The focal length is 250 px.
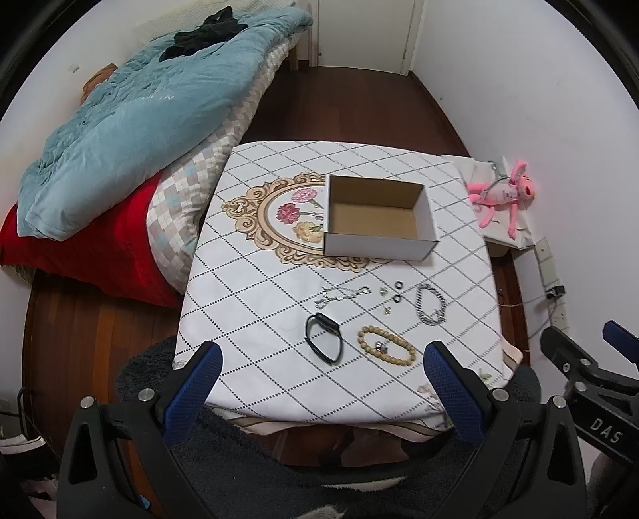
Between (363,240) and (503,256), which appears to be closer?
(363,240)

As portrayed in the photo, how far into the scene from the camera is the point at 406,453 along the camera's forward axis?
0.411m

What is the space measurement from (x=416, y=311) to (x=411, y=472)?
28.3 cm

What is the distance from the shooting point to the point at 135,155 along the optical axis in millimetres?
344

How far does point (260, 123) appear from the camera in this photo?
1.250 m

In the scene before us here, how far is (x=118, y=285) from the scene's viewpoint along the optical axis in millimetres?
547

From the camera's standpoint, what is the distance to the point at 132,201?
1.243 feet

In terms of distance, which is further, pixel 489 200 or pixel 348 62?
pixel 348 62

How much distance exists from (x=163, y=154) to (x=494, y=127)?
1330 millimetres

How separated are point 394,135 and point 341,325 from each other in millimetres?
1307

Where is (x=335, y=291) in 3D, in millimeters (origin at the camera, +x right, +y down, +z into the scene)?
(23, 33, 385)

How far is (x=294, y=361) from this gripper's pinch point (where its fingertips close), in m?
0.234

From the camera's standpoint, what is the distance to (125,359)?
2.300ft

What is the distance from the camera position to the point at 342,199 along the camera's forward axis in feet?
1.465

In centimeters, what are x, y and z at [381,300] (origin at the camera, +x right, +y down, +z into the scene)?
(9.6, 4.8, 38.0)

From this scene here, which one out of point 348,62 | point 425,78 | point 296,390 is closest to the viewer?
point 296,390

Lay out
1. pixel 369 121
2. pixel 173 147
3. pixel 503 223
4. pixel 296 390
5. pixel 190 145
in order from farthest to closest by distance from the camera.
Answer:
pixel 369 121 > pixel 503 223 > pixel 190 145 > pixel 173 147 > pixel 296 390

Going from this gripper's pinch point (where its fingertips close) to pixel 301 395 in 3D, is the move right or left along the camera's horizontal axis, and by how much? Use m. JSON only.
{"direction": "left", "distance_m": 0.028}

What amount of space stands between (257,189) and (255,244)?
0.421ft

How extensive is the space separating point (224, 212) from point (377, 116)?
1354mm

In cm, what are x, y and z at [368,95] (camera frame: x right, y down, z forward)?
(34.8, -129.8, 144.7)

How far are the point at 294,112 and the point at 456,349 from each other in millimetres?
1531

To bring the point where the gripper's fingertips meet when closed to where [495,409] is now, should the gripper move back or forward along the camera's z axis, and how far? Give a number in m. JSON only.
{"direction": "back", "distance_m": 0.074}

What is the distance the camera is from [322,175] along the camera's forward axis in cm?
48.4

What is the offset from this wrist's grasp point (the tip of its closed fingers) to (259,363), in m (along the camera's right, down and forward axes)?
(-0.091, 0.102, 0.206)

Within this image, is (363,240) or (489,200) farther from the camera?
(489,200)

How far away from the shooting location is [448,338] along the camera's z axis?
1.162ft
